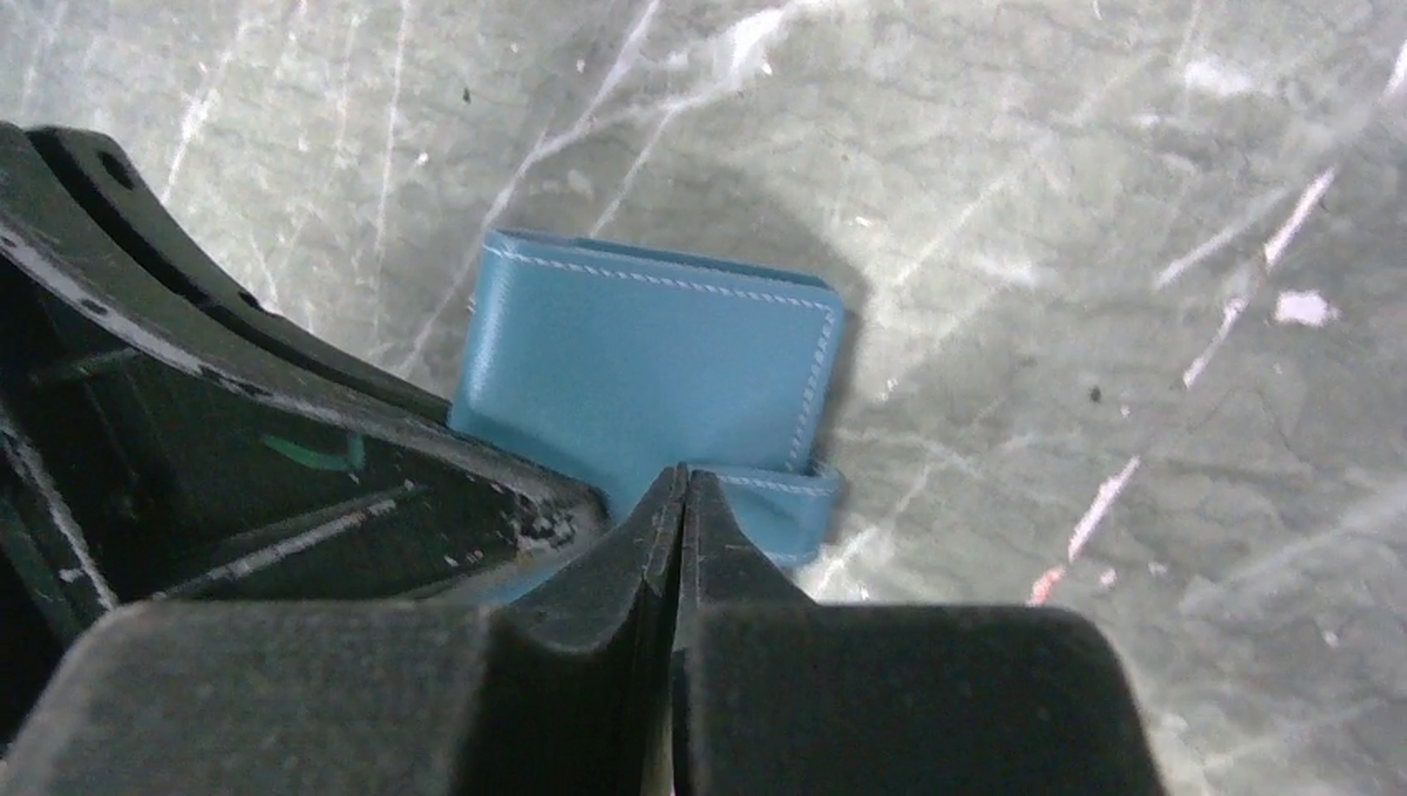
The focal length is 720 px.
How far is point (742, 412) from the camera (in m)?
0.152
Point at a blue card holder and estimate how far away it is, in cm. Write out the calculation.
Pixel: (652, 355)
Opposite edges: (465, 354), (816, 425)
Span in pixels = sqrt((816 - 465)**2 + (425 - 354)**2) = 358 px
Physical span ~ 7.4 cm
Depth = focal length * physical span / span in pixels = 720 * 7.4 / 358 = 14.9 cm
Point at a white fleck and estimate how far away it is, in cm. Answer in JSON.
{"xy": [1301, 307], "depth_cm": 12.4}
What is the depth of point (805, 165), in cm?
16.1
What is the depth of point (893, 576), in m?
0.166
